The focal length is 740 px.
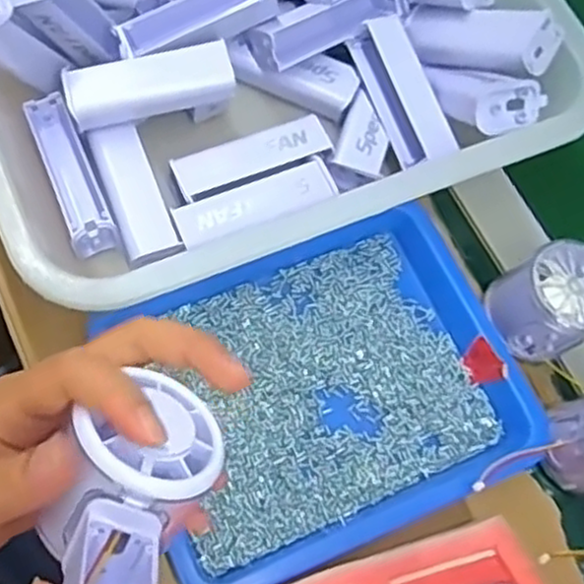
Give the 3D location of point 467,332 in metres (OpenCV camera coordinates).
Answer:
(0.102, 0.024, 0.465)

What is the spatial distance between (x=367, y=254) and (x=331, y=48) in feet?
0.449

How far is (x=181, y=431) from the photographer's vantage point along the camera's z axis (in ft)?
0.867

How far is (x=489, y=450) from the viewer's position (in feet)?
1.439

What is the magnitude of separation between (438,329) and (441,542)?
0.432 ft

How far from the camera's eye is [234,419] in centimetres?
41.8

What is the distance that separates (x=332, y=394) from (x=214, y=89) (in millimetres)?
196

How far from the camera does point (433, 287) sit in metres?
0.476

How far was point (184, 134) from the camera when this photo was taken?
0.486m

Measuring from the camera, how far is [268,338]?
44.1 centimetres

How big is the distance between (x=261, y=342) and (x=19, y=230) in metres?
0.155

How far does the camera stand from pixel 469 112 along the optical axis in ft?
1.439

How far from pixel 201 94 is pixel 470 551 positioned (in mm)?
292

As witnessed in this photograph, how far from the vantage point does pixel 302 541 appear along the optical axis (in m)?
0.397

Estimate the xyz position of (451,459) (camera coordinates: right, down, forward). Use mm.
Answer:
(87, 94, 437)

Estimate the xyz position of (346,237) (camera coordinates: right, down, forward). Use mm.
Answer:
(32, -35, 474)

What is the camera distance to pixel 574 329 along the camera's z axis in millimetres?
430
